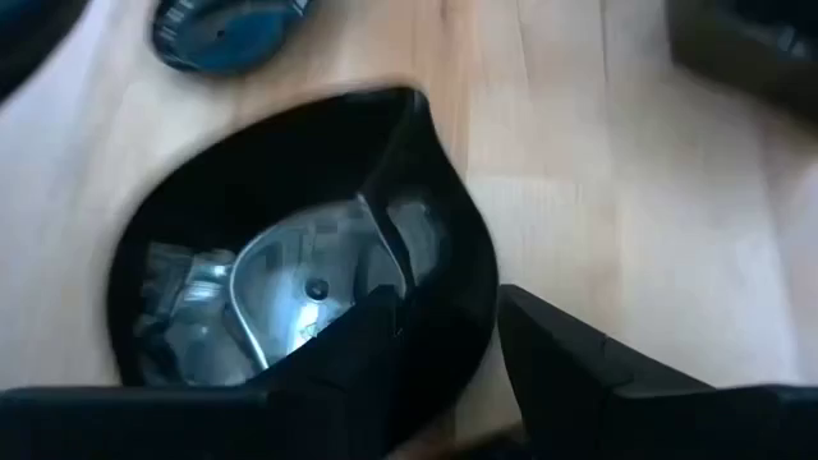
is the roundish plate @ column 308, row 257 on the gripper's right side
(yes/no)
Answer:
No.
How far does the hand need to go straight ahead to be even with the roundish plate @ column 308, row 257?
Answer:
0.9 cm along the approach axis.
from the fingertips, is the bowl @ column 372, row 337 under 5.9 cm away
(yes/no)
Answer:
Yes.
